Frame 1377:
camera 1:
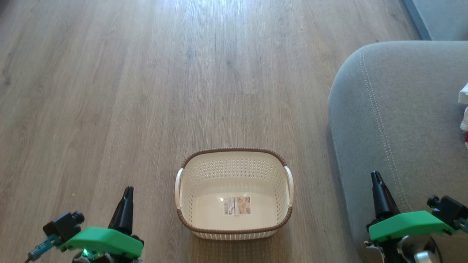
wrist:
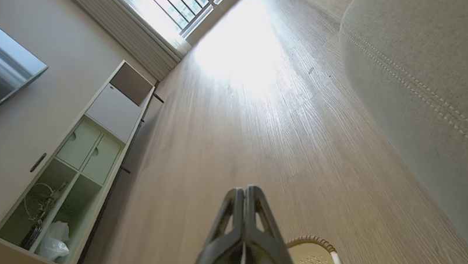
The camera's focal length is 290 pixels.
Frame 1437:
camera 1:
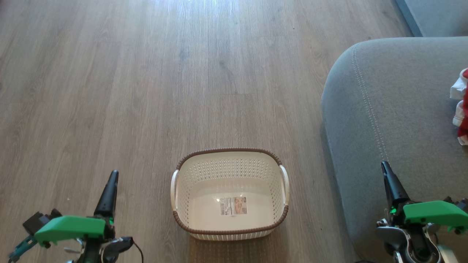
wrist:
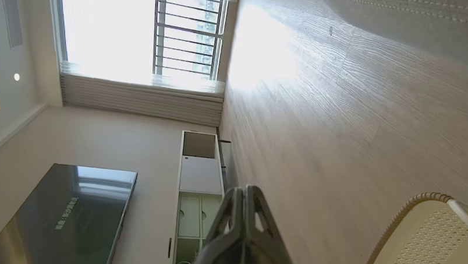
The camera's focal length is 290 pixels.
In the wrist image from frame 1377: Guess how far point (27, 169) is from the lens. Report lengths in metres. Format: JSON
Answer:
{"value_m": 1.67}
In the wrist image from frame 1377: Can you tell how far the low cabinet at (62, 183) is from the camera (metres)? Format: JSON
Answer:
{"value_m": 1.49}
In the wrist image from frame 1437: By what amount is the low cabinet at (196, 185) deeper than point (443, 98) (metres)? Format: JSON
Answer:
{"value_m": 1.44}
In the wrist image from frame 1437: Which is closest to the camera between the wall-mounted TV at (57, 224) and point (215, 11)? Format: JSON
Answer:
{"value": "wall-mounted TV at (57, 224)"}
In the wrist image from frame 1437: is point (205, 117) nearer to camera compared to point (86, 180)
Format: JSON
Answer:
{"value": false}
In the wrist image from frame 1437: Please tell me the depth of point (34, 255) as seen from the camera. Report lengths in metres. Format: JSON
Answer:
{"value_m": 1.69}
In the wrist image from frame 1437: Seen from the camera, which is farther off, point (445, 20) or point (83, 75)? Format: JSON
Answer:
{"value": "point (83, 75)"}
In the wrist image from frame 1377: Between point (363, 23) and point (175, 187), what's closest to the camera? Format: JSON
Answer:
{"value": "point (363, 23)"}
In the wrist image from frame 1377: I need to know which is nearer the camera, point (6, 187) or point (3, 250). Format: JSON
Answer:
{"value": "point (3, 250)"}
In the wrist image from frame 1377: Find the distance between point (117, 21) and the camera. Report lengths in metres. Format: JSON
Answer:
{"value_m": 3.17}
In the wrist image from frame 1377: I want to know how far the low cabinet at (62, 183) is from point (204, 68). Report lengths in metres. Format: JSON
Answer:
{"value_m": 1.35}
